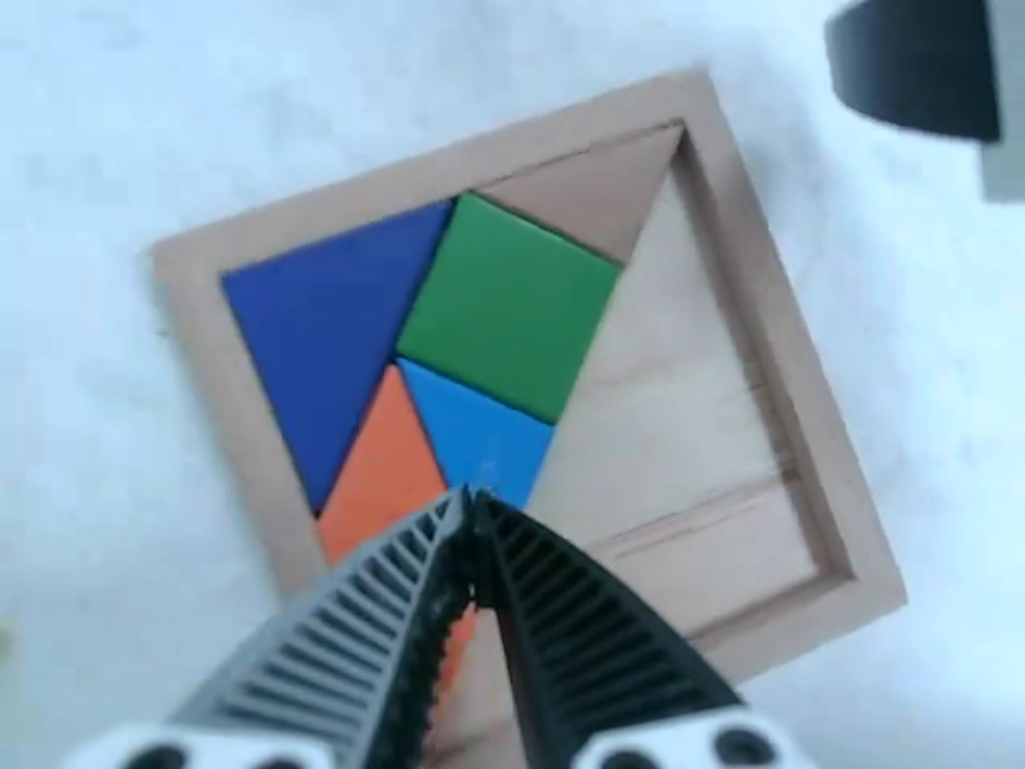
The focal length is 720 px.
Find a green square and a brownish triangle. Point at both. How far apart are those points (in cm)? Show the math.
Green square: pixel (510, 303), depth ≈ 14.9 cm
Brownish triangle: pixel (599, 185), depth ≈ 15.4 cm
Difference in the image plane ≈ 3.2 cm
Depth difference = 15.4 - 14.9 = 0.5 cm
Distance = √(difference in the image plane² + depth difference²) = √(3.2² + 0.5²) = 3.2 cm
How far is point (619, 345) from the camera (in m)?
0.159
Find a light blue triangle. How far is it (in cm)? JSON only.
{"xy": [478, 442], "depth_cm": 14.6}
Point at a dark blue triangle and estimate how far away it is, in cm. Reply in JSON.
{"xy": [329, 313], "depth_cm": 14.4}
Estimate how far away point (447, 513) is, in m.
0.116
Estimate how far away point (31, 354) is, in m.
0.145
